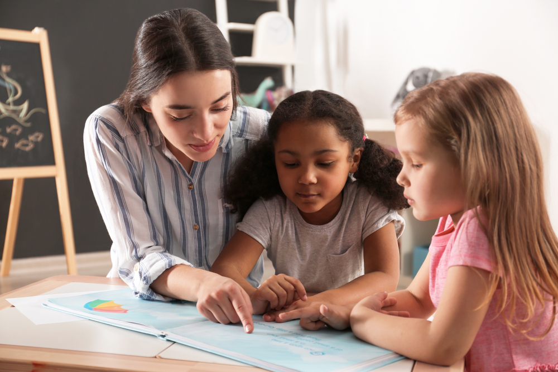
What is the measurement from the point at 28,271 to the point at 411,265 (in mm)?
2370

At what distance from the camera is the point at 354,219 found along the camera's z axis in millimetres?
1029

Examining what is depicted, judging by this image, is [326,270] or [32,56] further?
[32,56]

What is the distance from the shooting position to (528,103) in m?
2.08

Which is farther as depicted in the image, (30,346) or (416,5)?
(416,5)

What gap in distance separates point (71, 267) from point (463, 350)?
236 cm

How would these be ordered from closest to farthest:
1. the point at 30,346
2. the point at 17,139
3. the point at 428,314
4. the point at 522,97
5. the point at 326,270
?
the point at 30,346, the point at 428,314, the point at 326,270, the point at 522,97, the point at 17,139

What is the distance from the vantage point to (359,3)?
3305mm

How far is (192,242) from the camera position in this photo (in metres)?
1.10

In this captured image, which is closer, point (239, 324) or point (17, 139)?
point (239, 324)

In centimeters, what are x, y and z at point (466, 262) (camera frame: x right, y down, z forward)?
(23, 9, 57)

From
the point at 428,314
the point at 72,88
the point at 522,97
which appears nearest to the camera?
the point at 428,314

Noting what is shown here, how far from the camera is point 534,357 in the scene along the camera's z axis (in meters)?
0.63

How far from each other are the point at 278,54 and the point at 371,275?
259 centimetres

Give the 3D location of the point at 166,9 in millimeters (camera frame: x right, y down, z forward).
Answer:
(-787, -1227, 3223)

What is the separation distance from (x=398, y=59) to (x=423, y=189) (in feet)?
8.35

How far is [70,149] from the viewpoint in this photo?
3.08 metres

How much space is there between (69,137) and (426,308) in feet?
9.33

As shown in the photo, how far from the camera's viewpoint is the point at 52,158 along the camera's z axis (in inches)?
102

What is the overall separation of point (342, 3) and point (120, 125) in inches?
113

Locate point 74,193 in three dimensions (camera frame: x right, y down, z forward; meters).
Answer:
(-1.36, 0.05, 3.09)

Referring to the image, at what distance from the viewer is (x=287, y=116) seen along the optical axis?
986mm

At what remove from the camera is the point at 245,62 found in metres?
3.18
